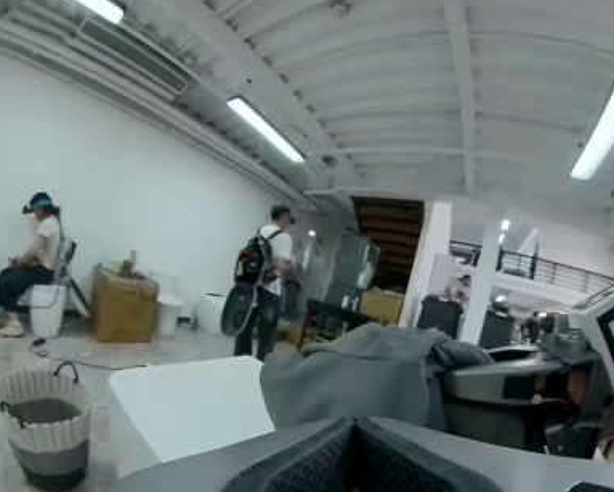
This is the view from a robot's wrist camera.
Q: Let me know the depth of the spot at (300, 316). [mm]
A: About 4660 mm
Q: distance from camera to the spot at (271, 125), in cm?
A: About 262 cm
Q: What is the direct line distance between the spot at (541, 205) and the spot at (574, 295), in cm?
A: About 455 cm
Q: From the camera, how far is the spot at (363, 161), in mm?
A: About 3424 mm
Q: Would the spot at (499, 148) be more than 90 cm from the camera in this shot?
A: Yes
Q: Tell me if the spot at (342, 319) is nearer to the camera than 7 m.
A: Yes
